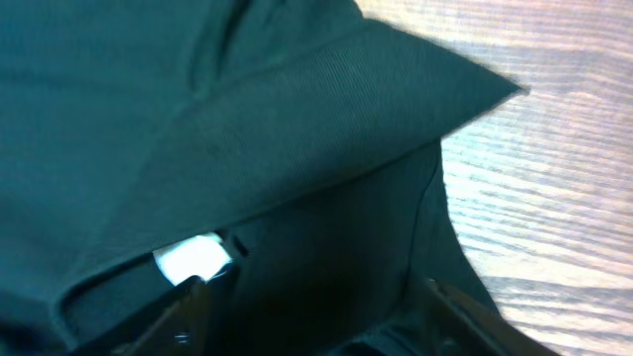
| the dark fabric near x=194, y=109 offset above or below gripper aim (wrist camera) | Up by 39 millimeters. |
| remaining end effector advance to the dark fabric near x=194, y=109 | 73 millimeters. |
| sideways move to the dark fabric near x=194, y=109 | Left by 55 millimeters. |
